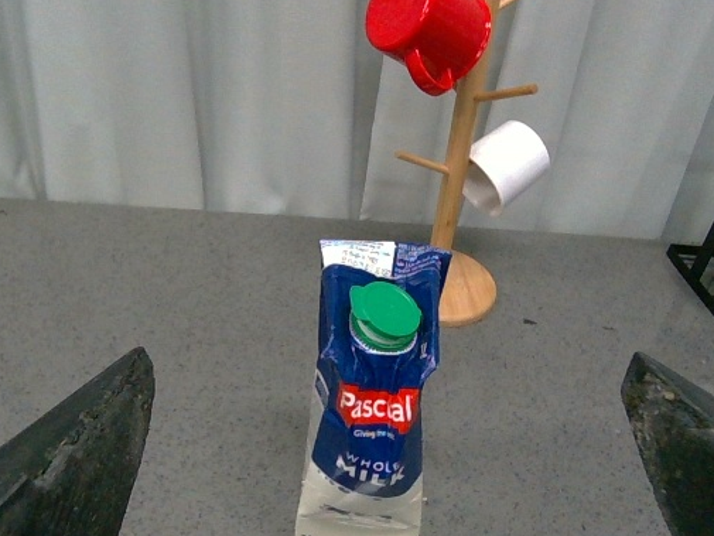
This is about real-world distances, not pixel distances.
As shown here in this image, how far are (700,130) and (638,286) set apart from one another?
0.681ft

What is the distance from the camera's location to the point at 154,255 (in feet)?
2.015

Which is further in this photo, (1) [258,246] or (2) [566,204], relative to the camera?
(2) [566,204]

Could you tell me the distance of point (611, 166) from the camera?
0.684m

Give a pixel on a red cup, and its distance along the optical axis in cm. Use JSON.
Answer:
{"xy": [430, 21], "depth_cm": 39.2}

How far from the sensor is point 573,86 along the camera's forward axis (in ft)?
2.045

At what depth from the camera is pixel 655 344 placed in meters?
0.564

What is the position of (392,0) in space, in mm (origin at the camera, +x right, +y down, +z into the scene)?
(25, -193, 409)

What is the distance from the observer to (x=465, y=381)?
496 mm

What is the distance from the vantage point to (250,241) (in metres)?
0.655

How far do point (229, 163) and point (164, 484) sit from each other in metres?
0.409

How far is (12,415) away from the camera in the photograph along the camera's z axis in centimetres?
42.2

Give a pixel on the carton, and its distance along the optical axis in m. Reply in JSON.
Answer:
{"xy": [366, 423], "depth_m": 0.252}

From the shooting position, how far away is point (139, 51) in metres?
0.604

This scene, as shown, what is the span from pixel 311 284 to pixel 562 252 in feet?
1.028

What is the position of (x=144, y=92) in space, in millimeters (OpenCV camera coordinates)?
(-241, -199, 629)

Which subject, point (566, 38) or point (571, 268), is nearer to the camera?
point (566, 38)

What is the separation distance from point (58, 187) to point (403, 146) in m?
0.434

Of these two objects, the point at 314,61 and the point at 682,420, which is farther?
the point at 314,61
